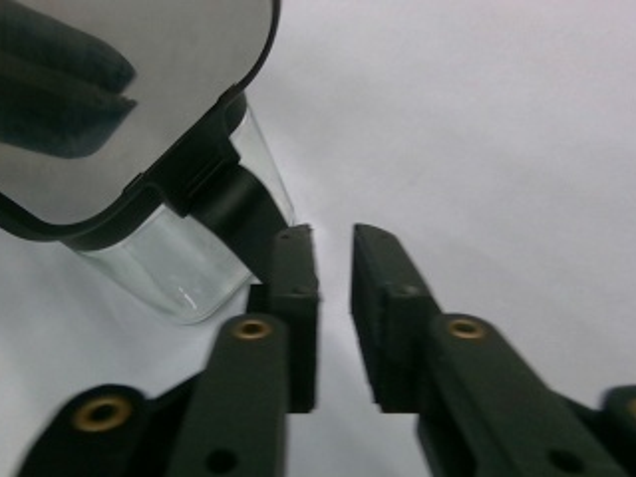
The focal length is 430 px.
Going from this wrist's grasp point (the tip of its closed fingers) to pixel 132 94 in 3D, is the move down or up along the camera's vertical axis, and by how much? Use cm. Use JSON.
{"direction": "up", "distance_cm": 3.2}

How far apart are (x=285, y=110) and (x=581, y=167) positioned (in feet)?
0.455

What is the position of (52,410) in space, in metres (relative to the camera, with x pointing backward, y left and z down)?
(-0.167, 0.106, 0.069)

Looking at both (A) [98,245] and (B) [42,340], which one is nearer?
(A) [98,245]

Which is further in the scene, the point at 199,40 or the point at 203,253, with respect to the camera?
the point at 203,253

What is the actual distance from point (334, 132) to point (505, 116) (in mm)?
77

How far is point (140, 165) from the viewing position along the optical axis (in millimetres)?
88

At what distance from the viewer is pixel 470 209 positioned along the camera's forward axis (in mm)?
175

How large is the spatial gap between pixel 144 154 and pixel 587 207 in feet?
0.515

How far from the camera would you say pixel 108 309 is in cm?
18.6

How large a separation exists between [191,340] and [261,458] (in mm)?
132

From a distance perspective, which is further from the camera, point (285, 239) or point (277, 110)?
point (277, 110)

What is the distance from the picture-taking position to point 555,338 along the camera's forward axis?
0.144 m

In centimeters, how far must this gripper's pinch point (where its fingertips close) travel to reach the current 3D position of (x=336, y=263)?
6.3

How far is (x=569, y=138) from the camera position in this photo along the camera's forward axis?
0.183m

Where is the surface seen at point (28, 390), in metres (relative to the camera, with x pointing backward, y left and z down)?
(-0.173, 0.121, 0.064)

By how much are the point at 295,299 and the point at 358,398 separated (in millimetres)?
87

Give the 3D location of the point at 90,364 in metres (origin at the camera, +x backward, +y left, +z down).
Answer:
(-0.174, 0.094, 0.052)

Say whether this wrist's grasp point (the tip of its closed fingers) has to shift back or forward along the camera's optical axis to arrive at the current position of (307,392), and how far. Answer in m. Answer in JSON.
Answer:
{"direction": "back", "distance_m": 0.038}

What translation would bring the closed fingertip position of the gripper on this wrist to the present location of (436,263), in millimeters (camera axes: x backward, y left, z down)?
(-54, -41, 3)

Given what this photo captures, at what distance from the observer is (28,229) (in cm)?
7.5

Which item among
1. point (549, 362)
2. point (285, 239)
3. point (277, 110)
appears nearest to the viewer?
point (285, 239)

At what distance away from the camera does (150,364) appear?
6.62 inches

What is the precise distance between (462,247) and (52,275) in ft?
0.617

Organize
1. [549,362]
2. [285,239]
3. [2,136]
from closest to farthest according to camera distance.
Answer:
1. [2,136]
2. [285,239]
3. [549,362]

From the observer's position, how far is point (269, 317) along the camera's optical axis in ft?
0.234

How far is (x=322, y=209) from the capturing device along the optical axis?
19.0 centimetres
